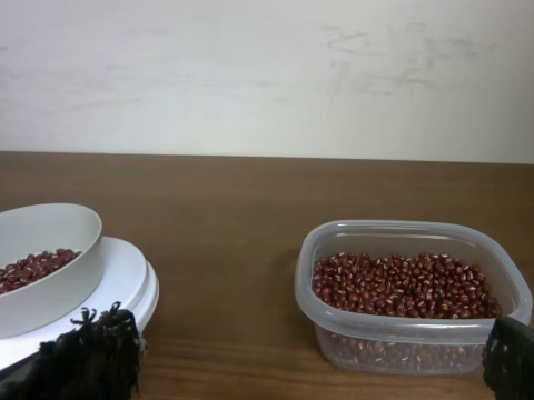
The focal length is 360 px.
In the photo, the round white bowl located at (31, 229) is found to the left of the gripper.
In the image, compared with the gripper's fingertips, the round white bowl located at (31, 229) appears higher.
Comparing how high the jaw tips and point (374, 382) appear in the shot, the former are higher.
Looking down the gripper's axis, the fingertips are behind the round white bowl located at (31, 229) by 20.0 centimeters.
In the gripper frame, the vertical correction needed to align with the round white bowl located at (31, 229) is 8.3 centimeters down.
